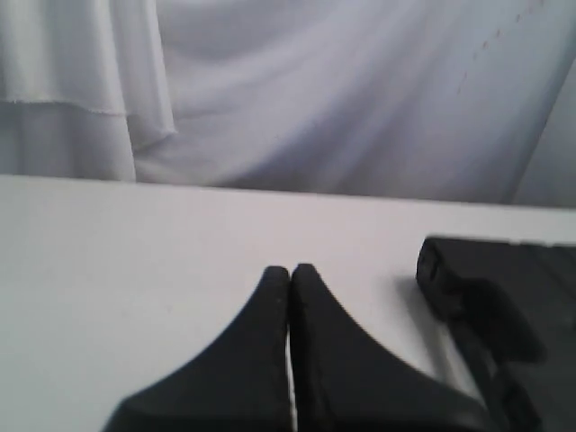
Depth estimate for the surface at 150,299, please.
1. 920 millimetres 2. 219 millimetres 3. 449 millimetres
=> 3.
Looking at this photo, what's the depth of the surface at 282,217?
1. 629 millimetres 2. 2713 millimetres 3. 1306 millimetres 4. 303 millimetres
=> 1.
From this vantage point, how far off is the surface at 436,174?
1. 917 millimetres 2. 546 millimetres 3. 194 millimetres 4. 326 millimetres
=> 1.
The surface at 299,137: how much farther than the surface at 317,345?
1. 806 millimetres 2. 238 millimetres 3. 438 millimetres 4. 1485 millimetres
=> 1.
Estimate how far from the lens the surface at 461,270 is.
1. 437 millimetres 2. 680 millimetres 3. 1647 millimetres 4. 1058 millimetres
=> 1.
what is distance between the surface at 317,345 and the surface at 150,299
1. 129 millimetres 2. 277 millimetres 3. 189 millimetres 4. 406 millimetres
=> 4.
